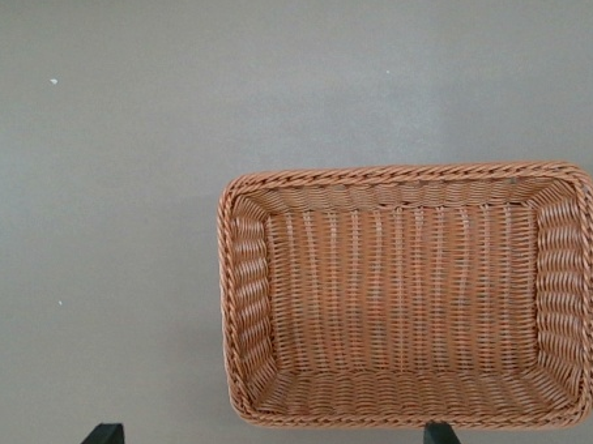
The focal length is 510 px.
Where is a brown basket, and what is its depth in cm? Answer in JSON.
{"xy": [397, 295], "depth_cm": 51.7}
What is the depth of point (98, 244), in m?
0.55
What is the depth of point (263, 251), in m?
0.53
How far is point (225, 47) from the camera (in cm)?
52.3
